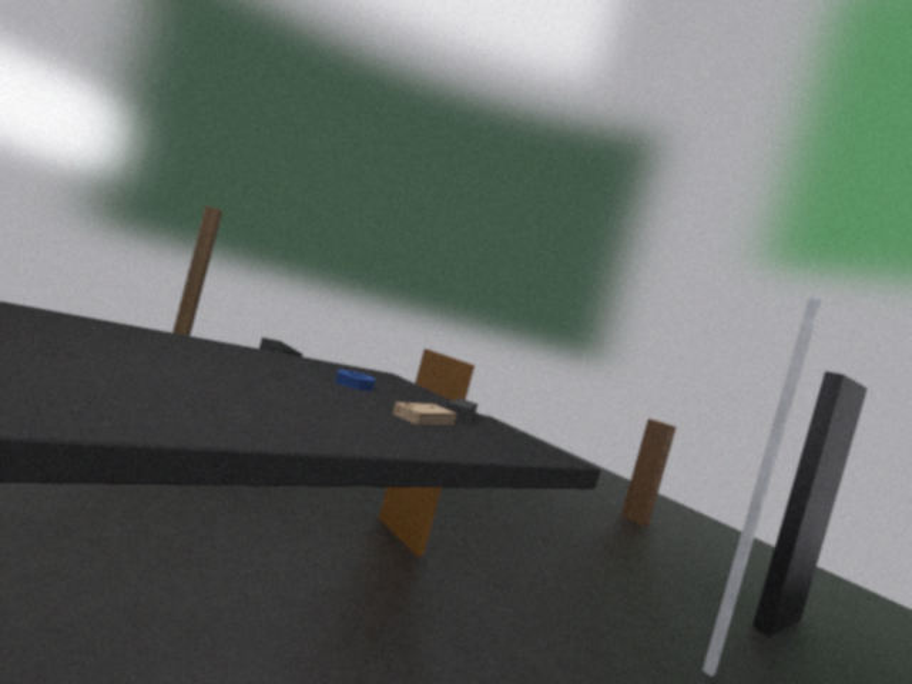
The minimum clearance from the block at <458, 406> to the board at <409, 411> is 0.022 m.
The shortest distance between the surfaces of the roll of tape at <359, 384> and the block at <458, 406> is 0.142 m.
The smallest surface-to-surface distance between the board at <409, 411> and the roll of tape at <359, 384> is 0.127 m.
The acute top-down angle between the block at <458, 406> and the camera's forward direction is 12 degrees.
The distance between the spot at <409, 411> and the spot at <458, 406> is 0.118 m.
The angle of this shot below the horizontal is 1 degree.
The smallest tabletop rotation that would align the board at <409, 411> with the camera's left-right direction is 55 degrees.
